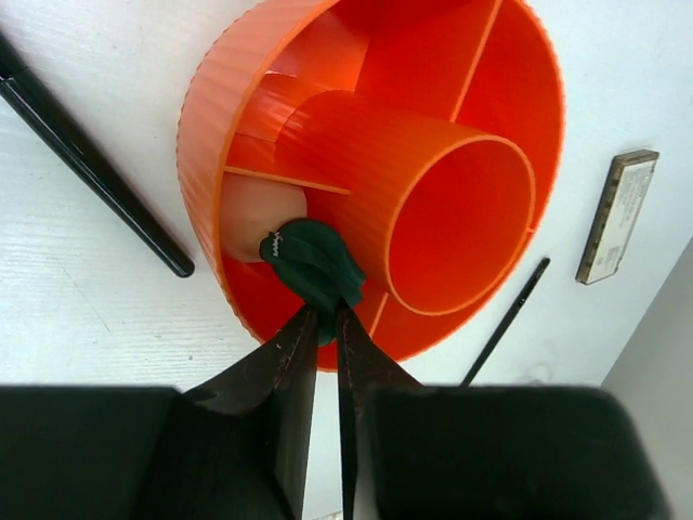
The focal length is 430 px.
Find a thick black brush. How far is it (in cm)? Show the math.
Location: (92, 167)
Opposite edges: (74, 172), (99, 151)
Size in the image = √((99 − 74)² + (172 − 151)²) = 33 px
Physical size ≈ 1.3 cm
Depth = focal length × physical size / size in the image = 430 × 1.3 / 33 = 16.9 cm
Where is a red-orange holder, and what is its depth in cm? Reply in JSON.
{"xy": [218, 98], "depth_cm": 12.5}
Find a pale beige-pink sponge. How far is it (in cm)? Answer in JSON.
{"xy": [251, 215], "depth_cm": 14.0}
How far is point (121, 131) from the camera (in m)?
0.177
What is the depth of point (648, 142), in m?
0.376
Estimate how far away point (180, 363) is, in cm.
24.4
